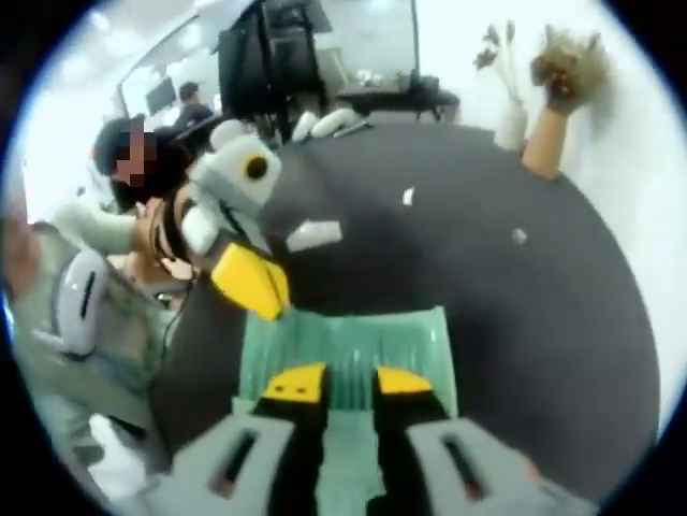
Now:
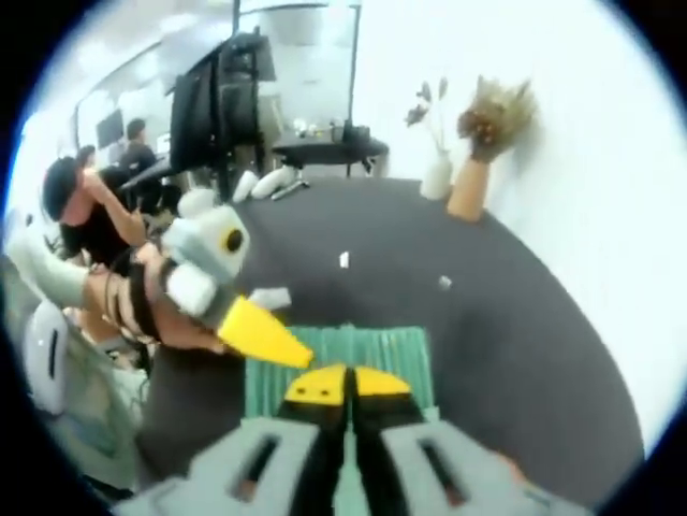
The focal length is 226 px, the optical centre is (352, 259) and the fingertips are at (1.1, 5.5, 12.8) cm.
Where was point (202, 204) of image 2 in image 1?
[227, 134]
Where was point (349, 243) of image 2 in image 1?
[414, 182]
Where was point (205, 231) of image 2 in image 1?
[225, 160]
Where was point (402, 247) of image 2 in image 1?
[472, 192]
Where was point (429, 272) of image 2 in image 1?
[499, 224]
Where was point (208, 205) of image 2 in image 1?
[233, 134]
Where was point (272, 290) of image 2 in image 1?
[322, 224]
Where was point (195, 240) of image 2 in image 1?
[214, 169]
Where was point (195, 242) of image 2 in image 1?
[214, 172]
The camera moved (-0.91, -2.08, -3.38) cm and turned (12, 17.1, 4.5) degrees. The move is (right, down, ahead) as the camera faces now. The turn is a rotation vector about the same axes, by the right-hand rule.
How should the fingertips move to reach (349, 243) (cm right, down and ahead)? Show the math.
Match in image 1: (414, 182)
Lens distortion: too large to triangulate
Depth by eye ≈ 36.5 cm
Right of the camera = (x - centre x) × depth / focal length = (349 - 352) × 36.5 / 226 = -0.5 cm
Down from the camera = (y - centre y) × depth / focal length = (243 - 259) × 36.5 / 226 = -2.6 cm
Offset = (right, down, depth) - fingertips = (-0.5, -2.6, 36.5) - (1.1, 5.5, 12.8) = (-1.6, -8.1, 23.7) cm
Between the fingers? no
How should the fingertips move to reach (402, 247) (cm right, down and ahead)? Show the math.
Match in image 1: (472, 192)
Lens distortion: too large to triangulate
Depth by eye ≈ 36.4 cm
Right of the camera = (x - centre x) × depth / focal length = (402 - 352) × 36.4 / 226 = 8.1 cm
Down from the camera = (y - centre y) × depth / focal length = (247 - 259) × 36.4 / 226 = -1.9 cm
Offset = (right, down, depth) - fingertips = (8.1, -1.9, 36.4) - (1.1, 5.5, 12.8) = (7.0, -7.4, 23.6) cm
Between the fingers? no
